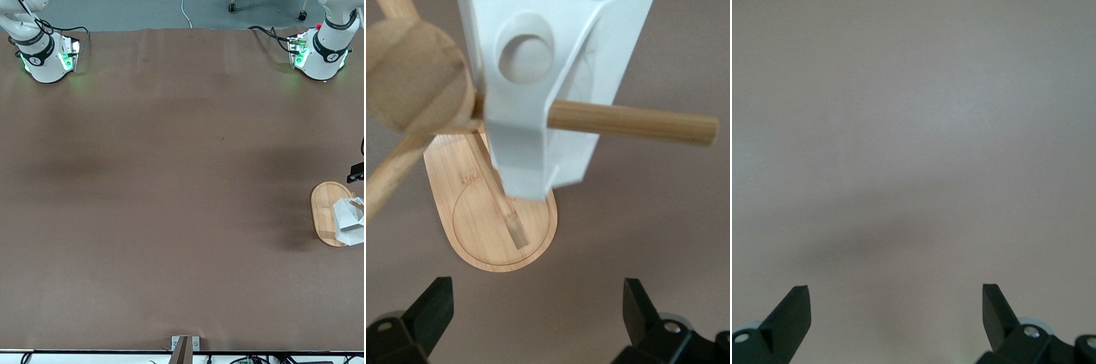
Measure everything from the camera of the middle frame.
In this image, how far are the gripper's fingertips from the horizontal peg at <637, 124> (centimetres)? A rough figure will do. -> Approx. 12 centimetres.
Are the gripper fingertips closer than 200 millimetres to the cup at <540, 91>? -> Yes.
